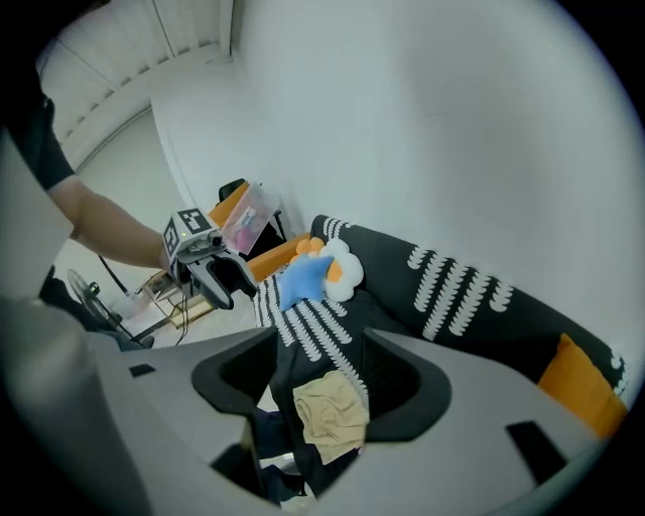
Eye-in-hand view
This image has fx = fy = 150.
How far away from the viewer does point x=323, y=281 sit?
Close to 78.4 centimeters.
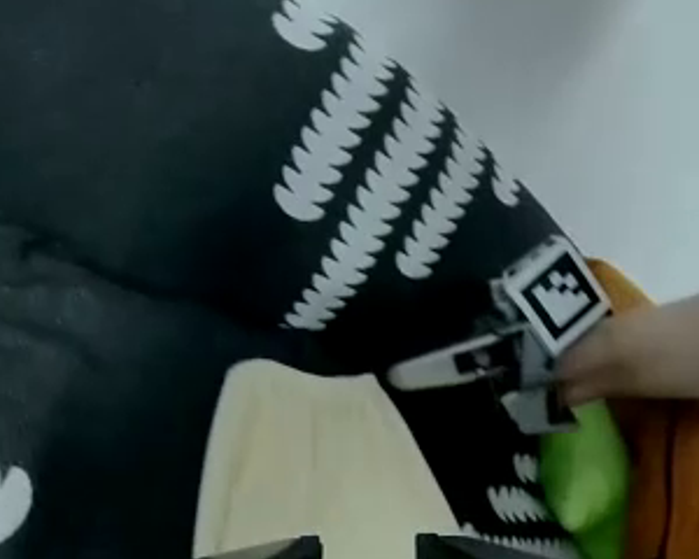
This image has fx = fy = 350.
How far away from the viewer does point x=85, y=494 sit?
Close to 14.9 centimeters.
